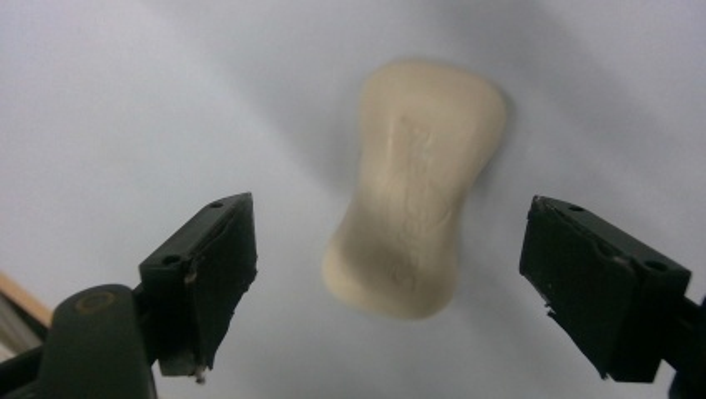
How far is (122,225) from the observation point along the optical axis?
0.17 metres

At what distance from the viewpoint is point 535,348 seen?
16.1 cm

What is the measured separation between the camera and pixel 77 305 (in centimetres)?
6.1

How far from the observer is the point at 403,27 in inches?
5.46

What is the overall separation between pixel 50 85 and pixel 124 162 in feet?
0.14

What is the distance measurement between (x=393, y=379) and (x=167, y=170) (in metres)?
0.14

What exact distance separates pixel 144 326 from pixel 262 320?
110 millimetres

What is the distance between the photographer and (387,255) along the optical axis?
4.89 inches

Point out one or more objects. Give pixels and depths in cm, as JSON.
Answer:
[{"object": "cream soap bar", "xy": [417, 188], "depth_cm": 11.7}]

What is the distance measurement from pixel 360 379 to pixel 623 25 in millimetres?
183

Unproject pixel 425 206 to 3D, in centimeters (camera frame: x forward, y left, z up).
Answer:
(11.8, -2.4, -0.3)

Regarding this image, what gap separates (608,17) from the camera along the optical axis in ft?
0.43

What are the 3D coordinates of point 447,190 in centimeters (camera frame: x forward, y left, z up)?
(11.7, -3.1, 0.3)

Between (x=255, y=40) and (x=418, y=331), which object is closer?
(x=255, y=40)

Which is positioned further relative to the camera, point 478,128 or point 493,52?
point 493,52

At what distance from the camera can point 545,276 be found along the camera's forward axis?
0.292ft

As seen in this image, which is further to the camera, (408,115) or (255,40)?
(255,40)

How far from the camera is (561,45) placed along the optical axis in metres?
0.14
